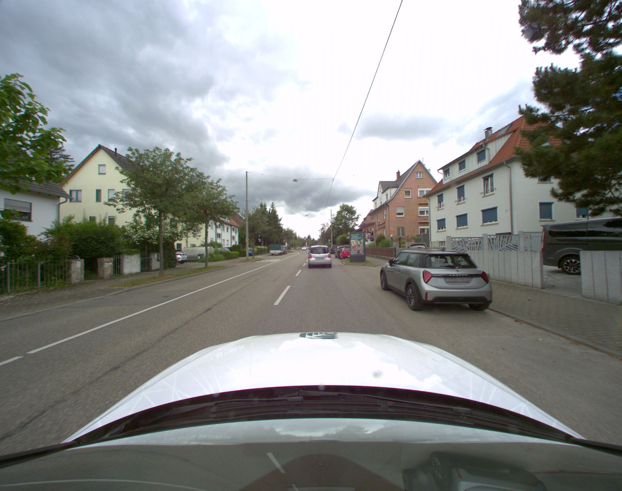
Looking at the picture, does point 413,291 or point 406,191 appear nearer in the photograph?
point 413,291

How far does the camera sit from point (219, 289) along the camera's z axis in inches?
328

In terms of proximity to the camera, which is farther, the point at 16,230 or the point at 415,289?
the point at 16,230

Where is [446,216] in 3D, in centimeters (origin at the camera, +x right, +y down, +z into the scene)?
(1455, -303, 2572)

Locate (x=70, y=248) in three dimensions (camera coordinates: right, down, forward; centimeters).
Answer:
(-1039, 18, 989)

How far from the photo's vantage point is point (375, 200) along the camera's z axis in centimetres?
4610

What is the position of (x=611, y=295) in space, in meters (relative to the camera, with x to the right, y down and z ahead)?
(6.83, 1.16, 5.37)

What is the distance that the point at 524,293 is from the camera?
6559 millimetres

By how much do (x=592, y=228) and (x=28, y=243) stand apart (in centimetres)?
2217

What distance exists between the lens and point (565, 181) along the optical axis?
5946mm

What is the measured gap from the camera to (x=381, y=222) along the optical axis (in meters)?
40.1

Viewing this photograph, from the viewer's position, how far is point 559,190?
729cm

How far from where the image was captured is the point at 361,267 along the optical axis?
1620 centimetres

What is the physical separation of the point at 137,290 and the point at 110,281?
3.50 metres

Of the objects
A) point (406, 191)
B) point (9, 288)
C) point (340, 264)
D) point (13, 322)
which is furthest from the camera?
point (406, 191)

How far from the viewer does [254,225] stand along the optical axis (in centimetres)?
2937

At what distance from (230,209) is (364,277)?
12.5 m

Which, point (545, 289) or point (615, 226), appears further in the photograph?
point (615, 226)

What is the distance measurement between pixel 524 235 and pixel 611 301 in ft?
35.0

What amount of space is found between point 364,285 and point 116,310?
741 centimetres

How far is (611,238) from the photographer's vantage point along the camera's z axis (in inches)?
306

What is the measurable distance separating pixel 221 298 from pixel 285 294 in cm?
191

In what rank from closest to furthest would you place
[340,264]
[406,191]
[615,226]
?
[615,226] → [340,264] → [406,191]
